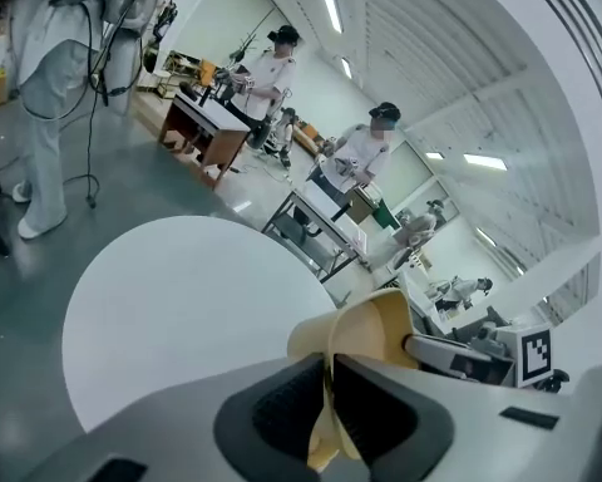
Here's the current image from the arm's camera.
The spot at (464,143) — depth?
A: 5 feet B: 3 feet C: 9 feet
C

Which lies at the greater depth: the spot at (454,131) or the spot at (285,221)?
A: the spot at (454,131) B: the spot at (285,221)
A

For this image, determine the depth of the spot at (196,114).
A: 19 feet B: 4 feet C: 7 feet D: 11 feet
B

